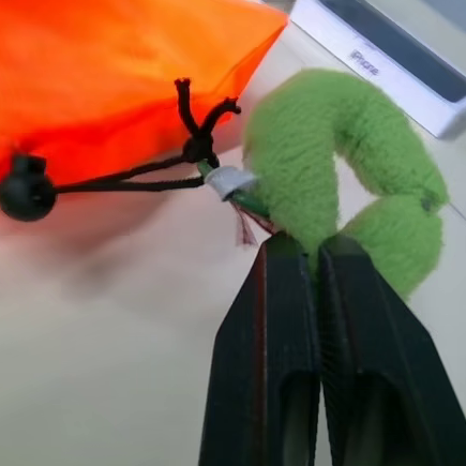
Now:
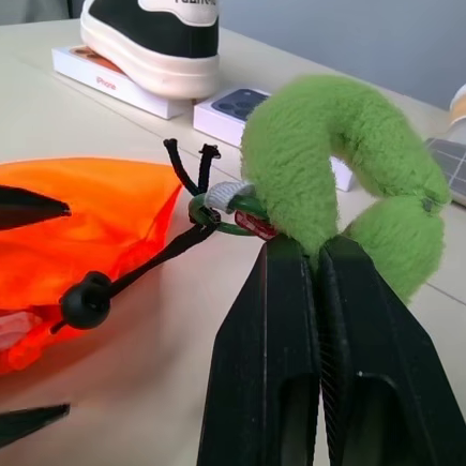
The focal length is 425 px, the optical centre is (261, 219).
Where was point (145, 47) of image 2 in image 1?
out of view
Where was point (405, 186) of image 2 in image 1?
moved
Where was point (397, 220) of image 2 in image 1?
moved
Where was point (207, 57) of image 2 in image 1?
out of view
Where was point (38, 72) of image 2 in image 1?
out of view
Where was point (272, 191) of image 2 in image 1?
moved
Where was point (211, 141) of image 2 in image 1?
[305, 38]
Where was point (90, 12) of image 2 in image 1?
out of view
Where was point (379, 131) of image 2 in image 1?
moved
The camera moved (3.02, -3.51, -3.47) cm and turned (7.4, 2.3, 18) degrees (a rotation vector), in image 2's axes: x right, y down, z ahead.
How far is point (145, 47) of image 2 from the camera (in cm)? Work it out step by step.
In image 1: out of view, so can't triangulate
Estimated depth ≈ 41.5 cm
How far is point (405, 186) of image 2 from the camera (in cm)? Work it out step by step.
In image 1: it moved, so can't triangulate
Estimated depth ≈ 10.1 cm
